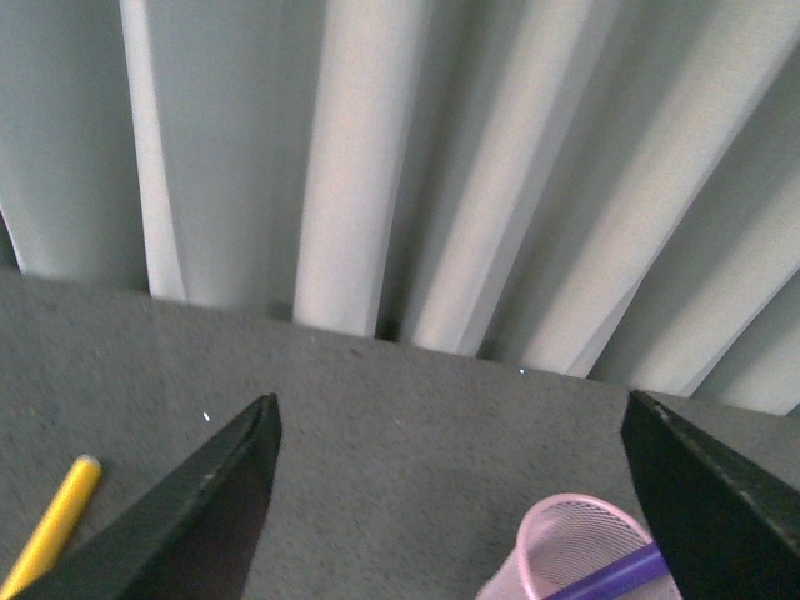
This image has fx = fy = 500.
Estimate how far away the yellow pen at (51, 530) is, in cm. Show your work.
Physical size ≈ 2.0 cm
Endpoints: (39, 523), (68, 540)
Size in pixels = √((68 - 39)² + (540 - 523)²) = 34 px
Distance from the camera = focal length × physical size / size in pixels = 500 × 2.0 / 34 = 29.4 cm
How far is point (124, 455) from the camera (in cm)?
35.7
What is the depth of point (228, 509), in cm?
7.5
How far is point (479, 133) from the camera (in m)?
0.404
